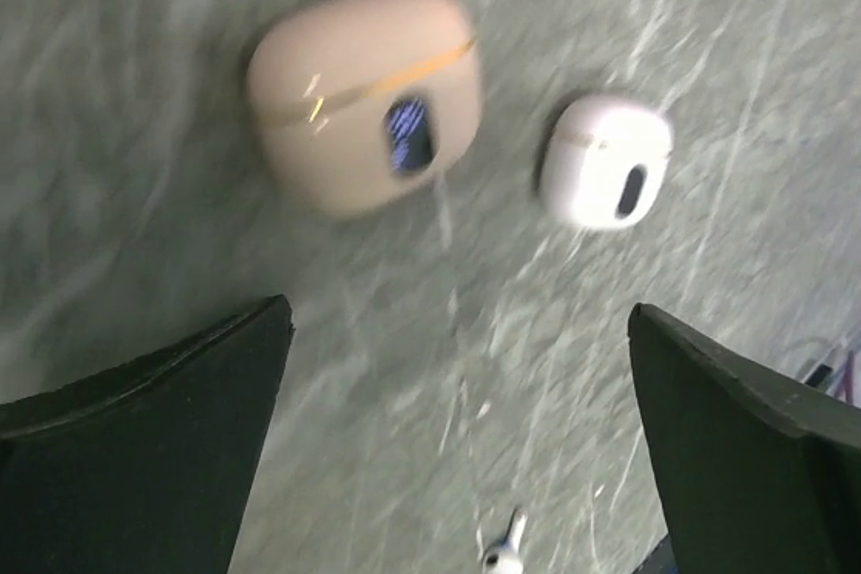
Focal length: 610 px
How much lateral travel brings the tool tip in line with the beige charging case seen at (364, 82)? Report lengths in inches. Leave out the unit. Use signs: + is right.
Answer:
-0.7
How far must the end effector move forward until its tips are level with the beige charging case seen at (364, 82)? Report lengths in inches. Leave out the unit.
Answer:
0.8
